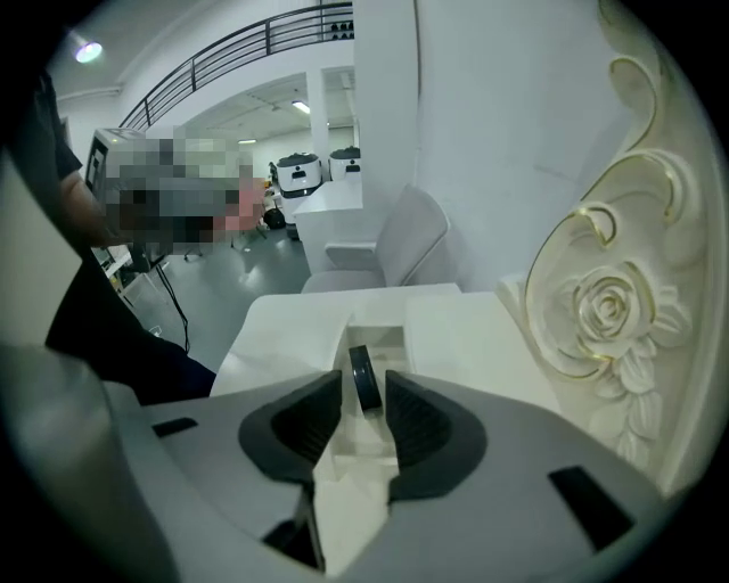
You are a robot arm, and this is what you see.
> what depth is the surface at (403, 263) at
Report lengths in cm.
From the viewpoint of this photo, the surface at (403, 263) is 51.6 cm away.
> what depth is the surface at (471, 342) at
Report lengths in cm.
From the viewpoint of this photo, the surface at (471, 342) is 16.2 cm away.
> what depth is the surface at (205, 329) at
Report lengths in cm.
From the viewpoint of this photo, the surface at (205, 329) is 120.2 cm away.
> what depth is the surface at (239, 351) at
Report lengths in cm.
From the viewpoint of this photo, the surface at (239, 351) is 25.0 cm away.
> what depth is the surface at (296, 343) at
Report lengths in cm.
From the viewpoint of this photo, the surface at (296, 343) is 25.6 cm away.
